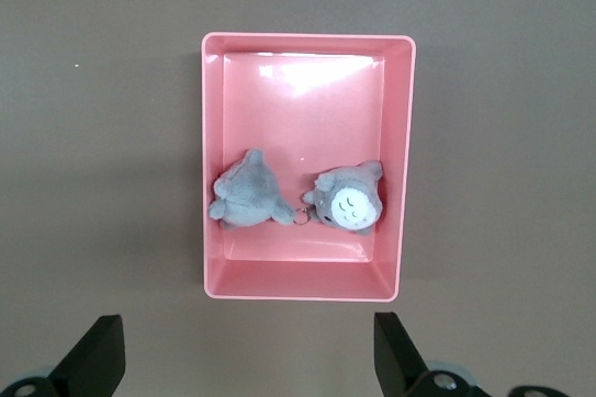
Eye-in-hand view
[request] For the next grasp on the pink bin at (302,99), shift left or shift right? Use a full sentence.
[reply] To reach the pink bin at (302,99), the hand has to go right.
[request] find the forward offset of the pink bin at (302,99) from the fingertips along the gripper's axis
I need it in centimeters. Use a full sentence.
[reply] The approach-axis offset between the TCP and the pink bin at (302,99) is 43.3 cm.
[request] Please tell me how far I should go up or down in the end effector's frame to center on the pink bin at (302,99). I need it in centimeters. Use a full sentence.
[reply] In the end effector frame, the vertical misalignment between the approach axis and the pink bin at (302,99) is 10.2 cm up.
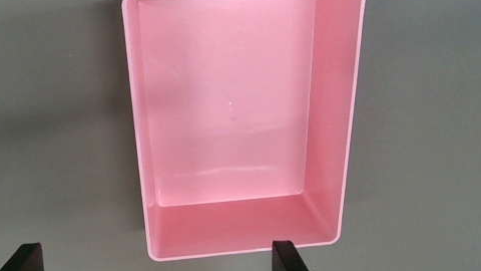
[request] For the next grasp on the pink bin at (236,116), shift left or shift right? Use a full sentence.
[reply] To reach the pink bin at (236,116), the hand has to go right.
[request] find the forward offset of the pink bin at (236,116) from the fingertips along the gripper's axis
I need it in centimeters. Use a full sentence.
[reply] The approach-axis offset between the TCP and the pink bin at (236,116) is 36.4 cm.
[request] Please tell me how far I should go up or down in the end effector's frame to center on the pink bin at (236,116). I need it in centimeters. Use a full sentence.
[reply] In the end effector frame, the vertical misalignment between the approach axis and the pink bin at (236,116) is 0.4 cm up.
